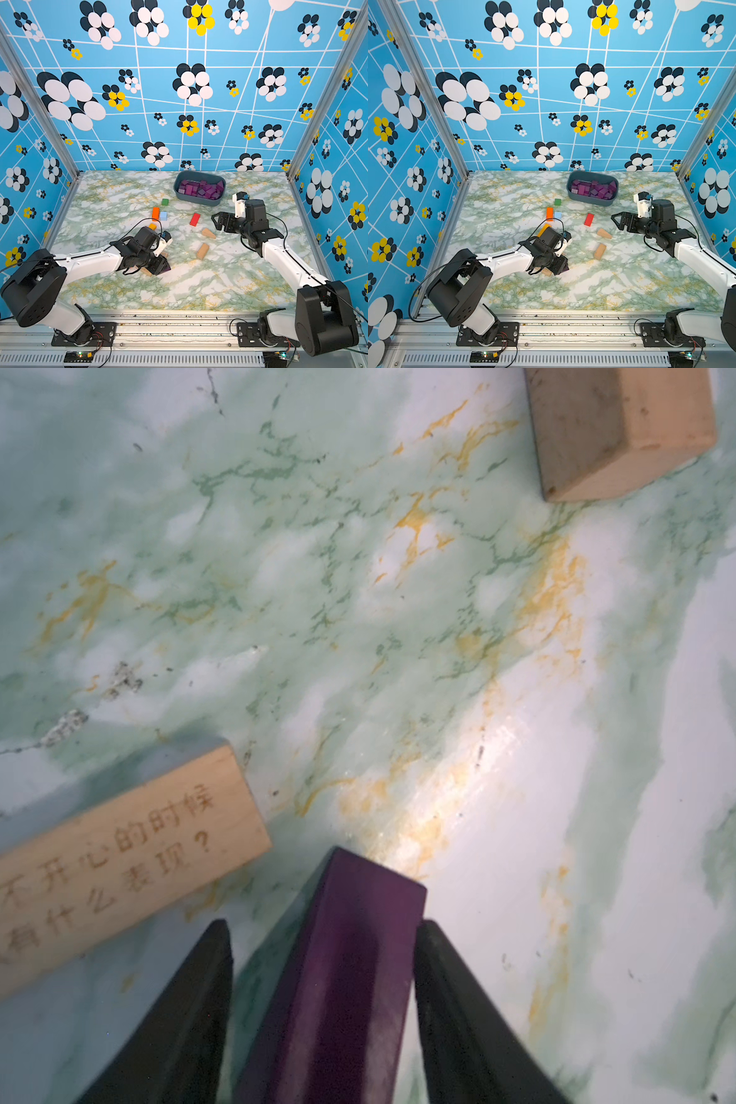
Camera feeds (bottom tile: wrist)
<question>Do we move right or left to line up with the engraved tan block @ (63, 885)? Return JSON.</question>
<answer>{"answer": "left"}</answer>
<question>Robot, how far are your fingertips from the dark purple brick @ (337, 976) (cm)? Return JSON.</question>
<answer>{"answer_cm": 0.9}</answer>
